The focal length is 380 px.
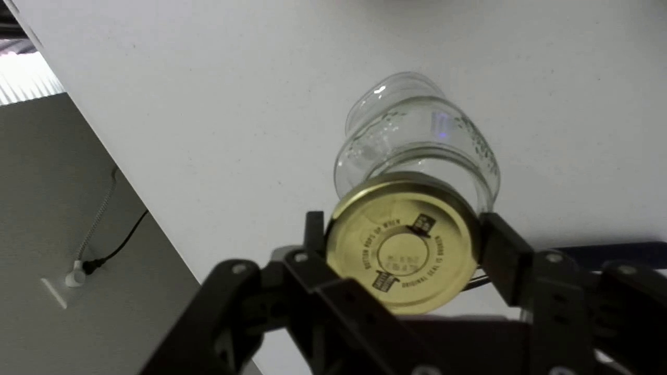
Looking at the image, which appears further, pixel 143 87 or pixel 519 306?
pixel 143 87

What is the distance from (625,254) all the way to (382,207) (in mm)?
297

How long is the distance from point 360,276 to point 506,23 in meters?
0.235

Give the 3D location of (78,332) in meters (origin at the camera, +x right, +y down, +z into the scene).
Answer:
(-0.457, 0.255, 0.685)

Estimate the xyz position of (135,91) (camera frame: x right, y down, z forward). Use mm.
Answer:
(-177, -88, 343)

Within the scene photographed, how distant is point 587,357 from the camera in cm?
7.4

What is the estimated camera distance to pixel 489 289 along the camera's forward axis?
38.0cm

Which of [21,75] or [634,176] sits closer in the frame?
[634,176]

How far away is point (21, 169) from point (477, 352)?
83.2cm

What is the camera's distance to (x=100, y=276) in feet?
2.472

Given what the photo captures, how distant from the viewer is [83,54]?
1.101 feet

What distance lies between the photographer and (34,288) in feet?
2.094

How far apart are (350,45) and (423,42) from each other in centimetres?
5.7

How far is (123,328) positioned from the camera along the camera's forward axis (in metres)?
0.769

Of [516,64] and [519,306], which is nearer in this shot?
[519,306]

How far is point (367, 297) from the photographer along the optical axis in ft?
0.310

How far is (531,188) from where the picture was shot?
335 millimetres

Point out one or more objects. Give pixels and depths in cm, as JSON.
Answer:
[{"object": "yellowish lid", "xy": [401, 253], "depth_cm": 16.3}]
